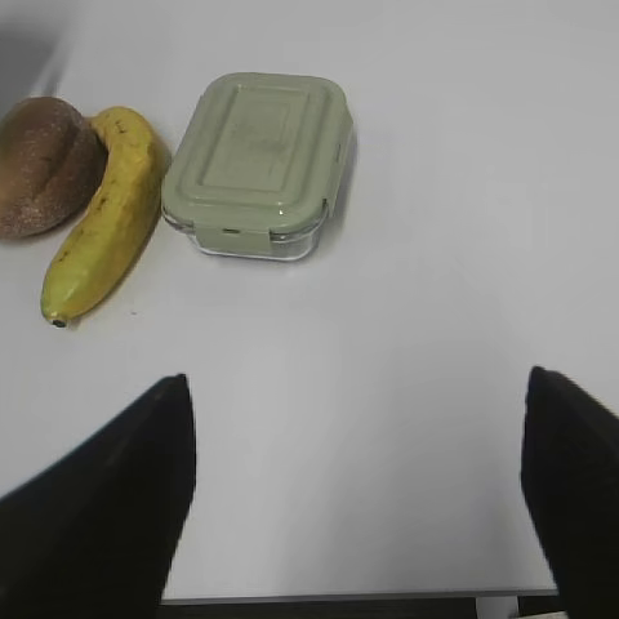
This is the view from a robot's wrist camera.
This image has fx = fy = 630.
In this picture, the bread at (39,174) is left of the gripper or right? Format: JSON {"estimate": "left"}
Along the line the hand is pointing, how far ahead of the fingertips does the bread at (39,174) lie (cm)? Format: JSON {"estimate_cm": 31.2}
